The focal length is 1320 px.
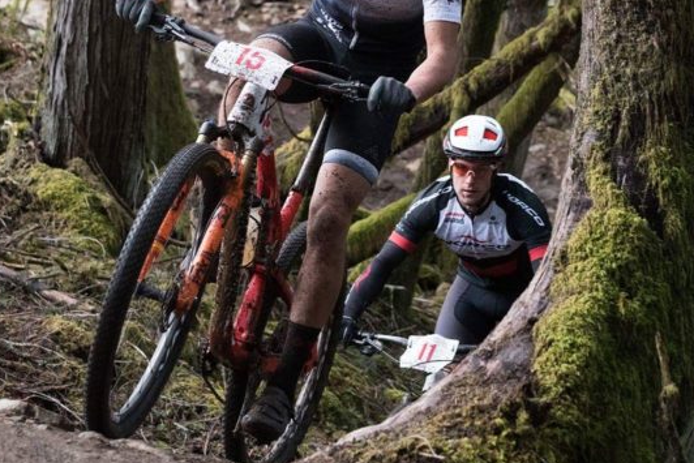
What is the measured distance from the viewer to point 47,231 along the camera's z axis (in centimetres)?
802

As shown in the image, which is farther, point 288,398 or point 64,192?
point 64,192

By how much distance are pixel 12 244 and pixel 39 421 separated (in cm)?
209

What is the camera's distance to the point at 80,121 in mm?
8420

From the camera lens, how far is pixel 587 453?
4.85 metres

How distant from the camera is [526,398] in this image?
16.0ft

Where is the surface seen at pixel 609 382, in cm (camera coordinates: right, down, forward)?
(99, 57, 496)

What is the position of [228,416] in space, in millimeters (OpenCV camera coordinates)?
(-543, 852, 6157)

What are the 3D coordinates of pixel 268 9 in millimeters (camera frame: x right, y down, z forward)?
(-989, -2778, 16458)

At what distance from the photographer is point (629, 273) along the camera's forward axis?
517 centimetres

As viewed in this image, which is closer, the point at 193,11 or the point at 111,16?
the point at 111,16

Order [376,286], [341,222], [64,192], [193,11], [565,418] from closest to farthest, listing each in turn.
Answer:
[565,418]
[341,222]
[376,286]
[64,192]
[193,11]

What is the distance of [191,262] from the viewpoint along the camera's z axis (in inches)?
214

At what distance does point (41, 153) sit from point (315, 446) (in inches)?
110

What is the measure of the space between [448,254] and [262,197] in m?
5.95

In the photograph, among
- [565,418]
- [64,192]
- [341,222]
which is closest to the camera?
[565,418]

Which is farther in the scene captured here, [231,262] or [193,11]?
[193,11]

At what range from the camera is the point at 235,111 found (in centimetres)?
548

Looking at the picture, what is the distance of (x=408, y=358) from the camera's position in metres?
6.20

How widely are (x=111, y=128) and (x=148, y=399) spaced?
137 inches

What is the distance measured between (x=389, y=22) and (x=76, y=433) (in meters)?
2.44

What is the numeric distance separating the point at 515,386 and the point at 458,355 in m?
2.82

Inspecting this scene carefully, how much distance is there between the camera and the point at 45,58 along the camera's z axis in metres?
8.50
